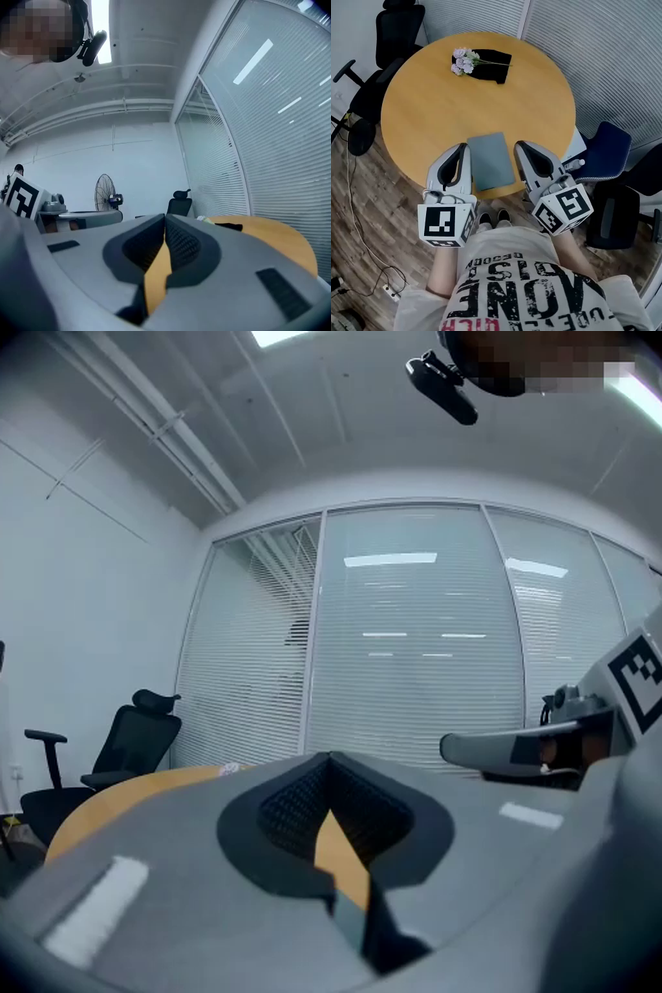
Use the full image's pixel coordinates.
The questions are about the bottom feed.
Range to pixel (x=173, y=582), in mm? 1337 millimetres
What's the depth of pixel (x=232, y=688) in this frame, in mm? 1135 millimetres
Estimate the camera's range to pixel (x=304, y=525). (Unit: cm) 127.2 centimetres
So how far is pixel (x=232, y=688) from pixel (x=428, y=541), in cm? 152.3 centimetres
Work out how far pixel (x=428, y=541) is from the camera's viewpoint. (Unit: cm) 100.2 centimetres
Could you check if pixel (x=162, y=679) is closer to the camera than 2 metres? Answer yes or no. Yes
